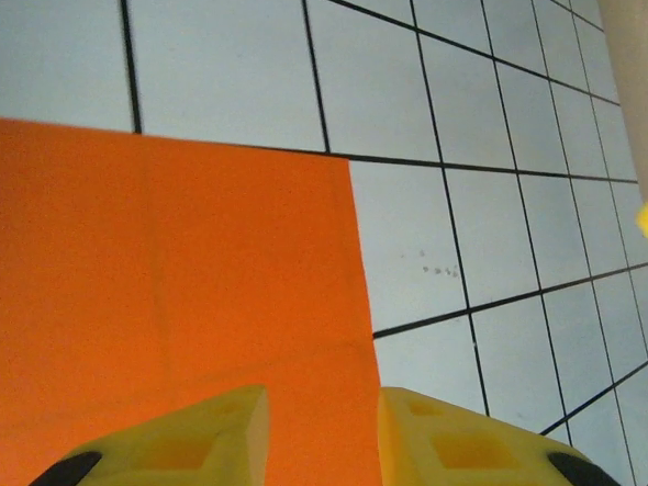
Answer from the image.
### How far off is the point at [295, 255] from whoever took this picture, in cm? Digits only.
21.2

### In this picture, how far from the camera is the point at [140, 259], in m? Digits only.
0.167

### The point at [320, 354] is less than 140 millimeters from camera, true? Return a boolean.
False

